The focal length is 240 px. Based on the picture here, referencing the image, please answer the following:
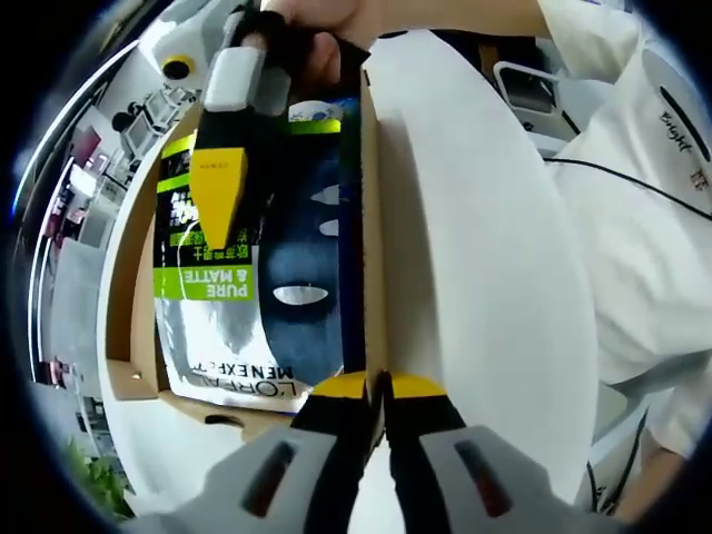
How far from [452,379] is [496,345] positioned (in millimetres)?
42

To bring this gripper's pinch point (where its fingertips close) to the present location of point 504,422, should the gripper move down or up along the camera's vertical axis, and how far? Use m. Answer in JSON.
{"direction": "down", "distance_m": 0.066}

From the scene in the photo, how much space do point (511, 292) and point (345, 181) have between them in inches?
5.67

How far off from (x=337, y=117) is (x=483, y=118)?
0.588ft

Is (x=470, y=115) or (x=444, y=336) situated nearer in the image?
(x=444, y=336)

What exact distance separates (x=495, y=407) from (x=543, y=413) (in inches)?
1.86

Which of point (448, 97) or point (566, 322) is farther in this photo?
point (448, 97)

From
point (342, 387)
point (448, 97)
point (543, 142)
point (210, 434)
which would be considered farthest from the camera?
point (543, 142)

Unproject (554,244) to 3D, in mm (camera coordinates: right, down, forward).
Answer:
(160, -23, 160)

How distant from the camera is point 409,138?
0.222 metres

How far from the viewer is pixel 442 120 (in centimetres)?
22.2

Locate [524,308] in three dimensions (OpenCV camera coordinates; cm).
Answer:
(11.8, 3.0, 15.3)

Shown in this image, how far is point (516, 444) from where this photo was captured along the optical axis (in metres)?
0.120

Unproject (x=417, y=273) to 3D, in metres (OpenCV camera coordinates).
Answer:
(0.035, 0.002, 0.179)

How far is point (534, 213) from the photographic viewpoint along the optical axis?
17.2 cm

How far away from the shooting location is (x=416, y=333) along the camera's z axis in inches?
6.55

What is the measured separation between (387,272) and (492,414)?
0.464 ft

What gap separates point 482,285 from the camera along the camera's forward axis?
0.544ft

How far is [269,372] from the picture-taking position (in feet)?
0.360

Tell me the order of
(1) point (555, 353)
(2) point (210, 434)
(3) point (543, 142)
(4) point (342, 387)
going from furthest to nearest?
(3) point (543, 142) → (2) point (210, 434) → (1) point (555, 353) → (4) point (342, 387)

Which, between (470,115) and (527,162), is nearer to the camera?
(527,162)

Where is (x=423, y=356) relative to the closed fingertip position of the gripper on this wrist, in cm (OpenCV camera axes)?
(3.9, 1.2, 3.6)

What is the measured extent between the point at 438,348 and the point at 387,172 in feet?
0.537

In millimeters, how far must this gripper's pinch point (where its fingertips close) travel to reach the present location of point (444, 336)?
66

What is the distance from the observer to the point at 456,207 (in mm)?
189

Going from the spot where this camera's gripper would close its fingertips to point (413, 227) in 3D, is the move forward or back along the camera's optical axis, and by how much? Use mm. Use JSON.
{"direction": "forward", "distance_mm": 67}

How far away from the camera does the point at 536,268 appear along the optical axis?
159 millimetres
